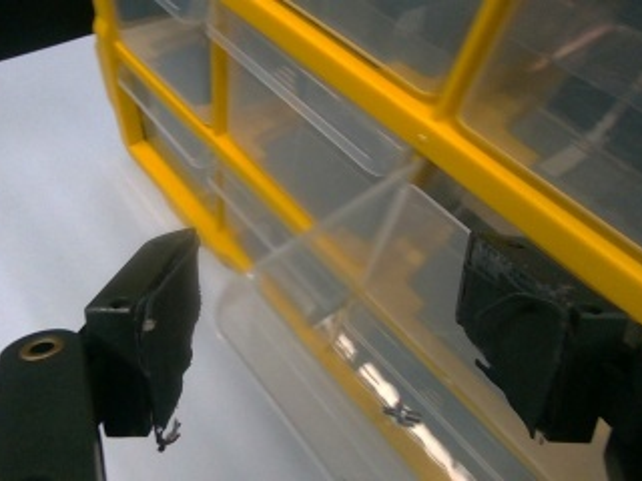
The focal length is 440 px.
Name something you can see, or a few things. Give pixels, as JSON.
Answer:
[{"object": "clear drawer", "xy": [384, 249]}]

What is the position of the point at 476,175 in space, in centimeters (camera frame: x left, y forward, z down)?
(-4.7, 13.7, -2.0)

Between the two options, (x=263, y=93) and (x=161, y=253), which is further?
(x=263, y=93)

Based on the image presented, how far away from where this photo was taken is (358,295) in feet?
0.707

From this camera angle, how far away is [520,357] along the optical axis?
0.085 metres

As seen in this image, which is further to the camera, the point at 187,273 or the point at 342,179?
the point at 342,179

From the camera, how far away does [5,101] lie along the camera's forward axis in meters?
0.408

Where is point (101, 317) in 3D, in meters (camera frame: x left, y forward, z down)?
(0.034, 0.065, 0.012)

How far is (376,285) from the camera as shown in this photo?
0.663 ft

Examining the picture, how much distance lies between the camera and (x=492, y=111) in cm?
13.1

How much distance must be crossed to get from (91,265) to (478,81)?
0.995 ft

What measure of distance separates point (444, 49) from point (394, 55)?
0.019 metres

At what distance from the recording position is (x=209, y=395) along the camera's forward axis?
0.284 meters

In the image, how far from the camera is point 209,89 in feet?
0.781

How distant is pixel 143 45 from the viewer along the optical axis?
0.917ft

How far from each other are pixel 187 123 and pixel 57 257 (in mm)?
159

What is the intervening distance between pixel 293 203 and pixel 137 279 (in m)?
0.162

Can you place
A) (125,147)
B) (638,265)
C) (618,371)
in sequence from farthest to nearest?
(125,147), (638,265), (618,371)
